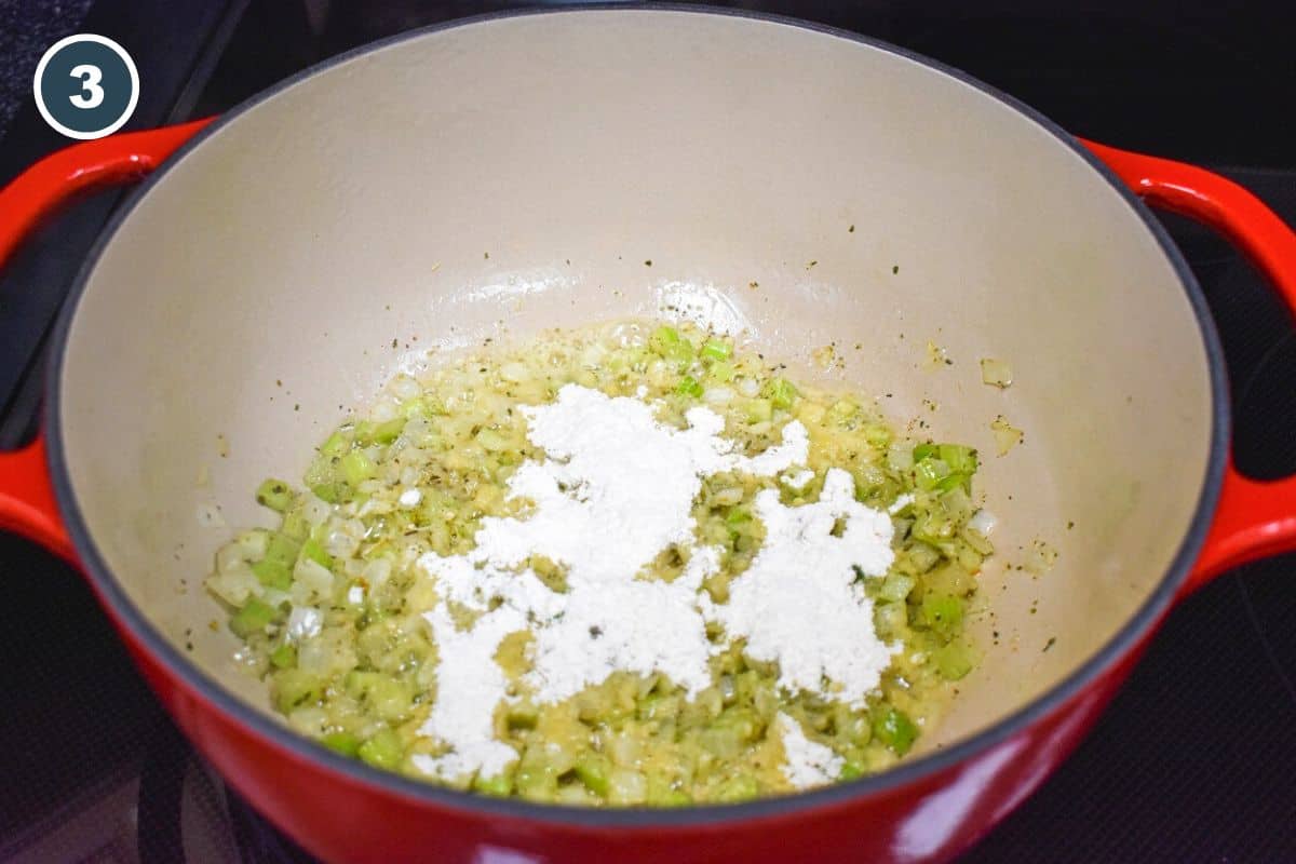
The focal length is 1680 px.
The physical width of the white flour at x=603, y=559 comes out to 4.4 inches.
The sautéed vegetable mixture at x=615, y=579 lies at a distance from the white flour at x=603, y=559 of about 0.3 inches.
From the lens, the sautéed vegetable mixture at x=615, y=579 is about 16.8 inches away.
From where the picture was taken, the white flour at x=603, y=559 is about 16.9 inches away.
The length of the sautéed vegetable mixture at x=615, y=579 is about 7.8 inches.
